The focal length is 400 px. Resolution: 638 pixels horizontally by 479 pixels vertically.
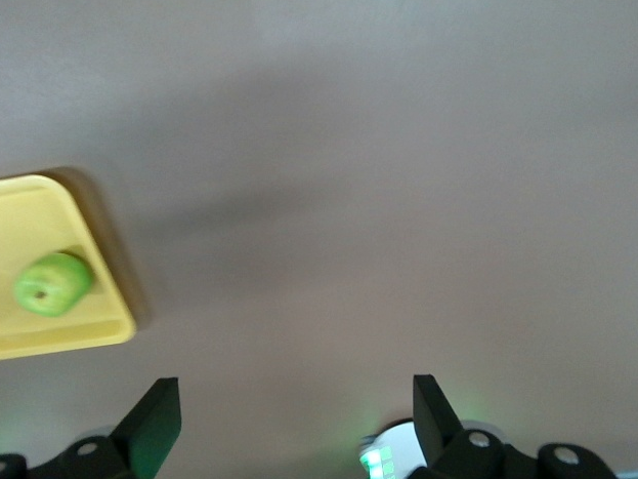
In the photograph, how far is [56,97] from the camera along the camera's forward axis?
458 millimetres

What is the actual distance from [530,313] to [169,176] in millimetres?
548

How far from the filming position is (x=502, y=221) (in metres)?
0.52

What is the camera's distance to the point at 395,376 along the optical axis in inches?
25.70

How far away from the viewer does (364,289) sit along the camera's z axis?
573 millimetres

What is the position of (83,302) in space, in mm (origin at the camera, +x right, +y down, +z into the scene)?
(-351, 93, 589)

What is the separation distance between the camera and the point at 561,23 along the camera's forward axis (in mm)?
412

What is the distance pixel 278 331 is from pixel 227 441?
28.6cm

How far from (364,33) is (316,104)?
8.9 cm

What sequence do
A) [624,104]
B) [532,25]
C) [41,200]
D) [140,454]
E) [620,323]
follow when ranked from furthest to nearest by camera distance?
[620,323] → [41,200] → [624,104] → [532,25] → [140,454]

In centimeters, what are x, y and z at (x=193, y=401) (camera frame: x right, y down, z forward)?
(-21.9, 28.2, 68.9)

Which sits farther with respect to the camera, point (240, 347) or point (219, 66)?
point (240, 347)

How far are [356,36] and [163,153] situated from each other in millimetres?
266

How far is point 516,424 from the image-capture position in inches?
27.64

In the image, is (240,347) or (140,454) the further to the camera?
(240,347)

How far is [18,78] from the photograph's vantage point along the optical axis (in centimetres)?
45.0

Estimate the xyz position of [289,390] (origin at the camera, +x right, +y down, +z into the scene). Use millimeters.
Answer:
(-50, 255, 671)

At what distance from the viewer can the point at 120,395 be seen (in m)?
0.69

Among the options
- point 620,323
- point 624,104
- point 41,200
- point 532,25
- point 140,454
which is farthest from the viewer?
point 620,323

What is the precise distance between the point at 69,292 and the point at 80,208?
0.362 feet

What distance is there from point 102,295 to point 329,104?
1.399 ft

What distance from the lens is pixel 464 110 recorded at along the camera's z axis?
45.5 cm

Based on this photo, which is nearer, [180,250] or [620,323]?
[180,250]
